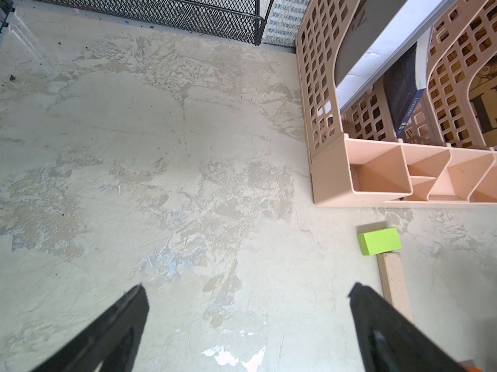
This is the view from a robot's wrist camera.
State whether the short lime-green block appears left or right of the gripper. Right.
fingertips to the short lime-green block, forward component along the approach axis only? 18.0 cm.
